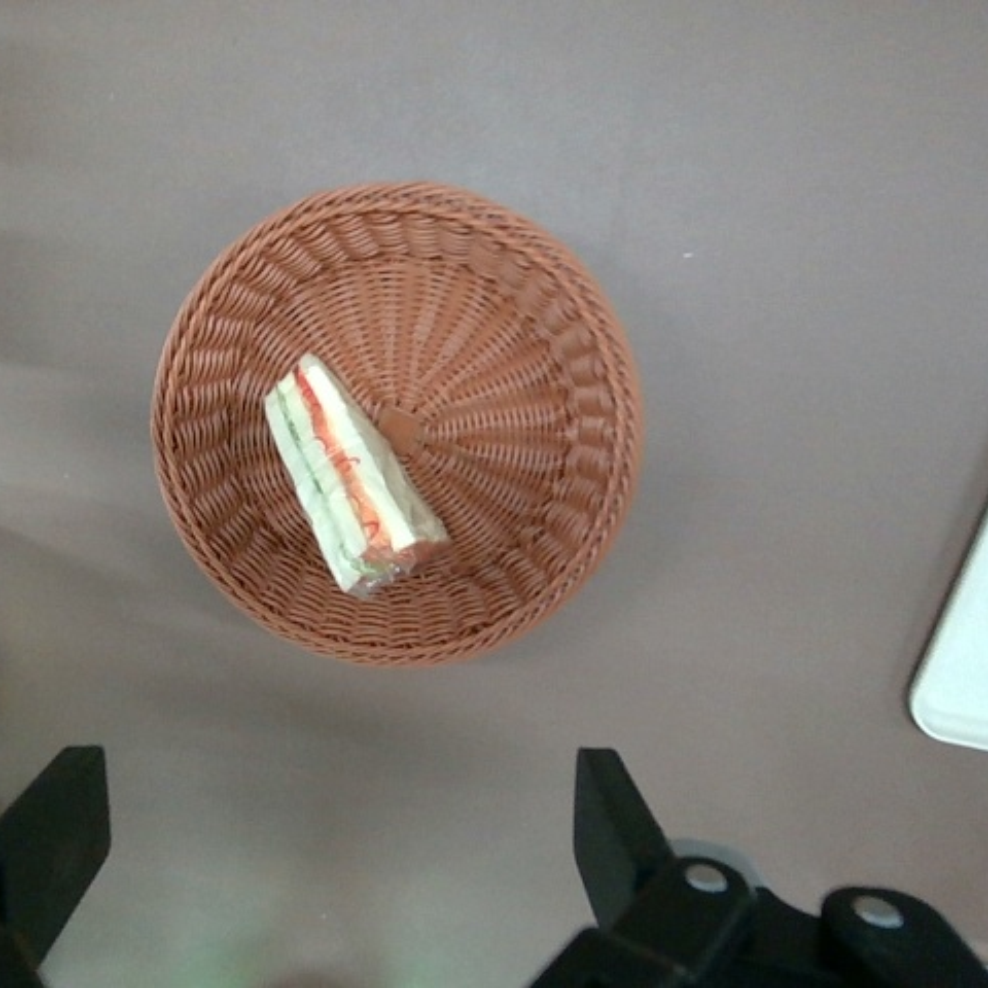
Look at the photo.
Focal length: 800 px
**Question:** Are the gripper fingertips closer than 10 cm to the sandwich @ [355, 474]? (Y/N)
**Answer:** N

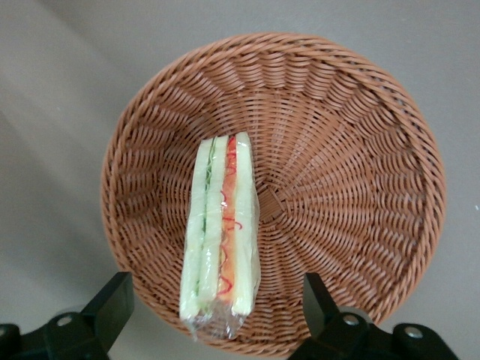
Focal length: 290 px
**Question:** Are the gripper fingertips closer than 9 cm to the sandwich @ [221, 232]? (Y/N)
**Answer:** Y

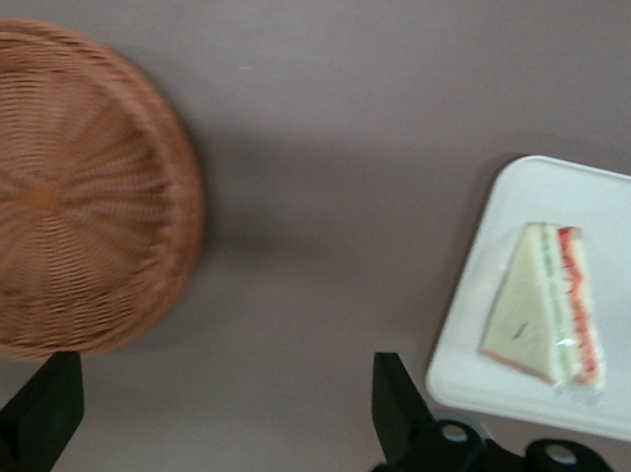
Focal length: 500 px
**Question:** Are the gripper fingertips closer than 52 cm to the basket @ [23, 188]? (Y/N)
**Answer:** Y

